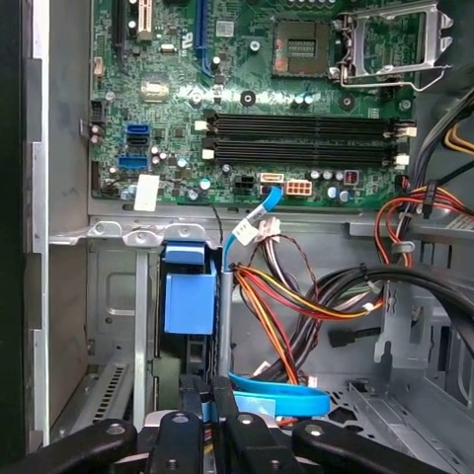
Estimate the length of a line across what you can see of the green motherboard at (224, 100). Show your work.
True size ≈ 24.2 cm
Opposite edges: (92, 97), (412, 105)
Size in the image = sqrt((412 - 92)^2 + (105 - 97)^2) = 320 px
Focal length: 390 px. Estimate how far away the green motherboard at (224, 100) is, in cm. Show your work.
Distance from the camera = focal length * true size / size in the image = 390 * 24.2 / 320 = 29.5 cm
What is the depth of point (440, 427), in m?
0.252
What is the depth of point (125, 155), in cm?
30.1
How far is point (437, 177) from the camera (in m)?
0.307
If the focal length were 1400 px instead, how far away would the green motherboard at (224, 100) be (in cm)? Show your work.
Distance from the camera = focal length * true size / size in the image = 1400 * 24.2 / 320 = 105.9 cm
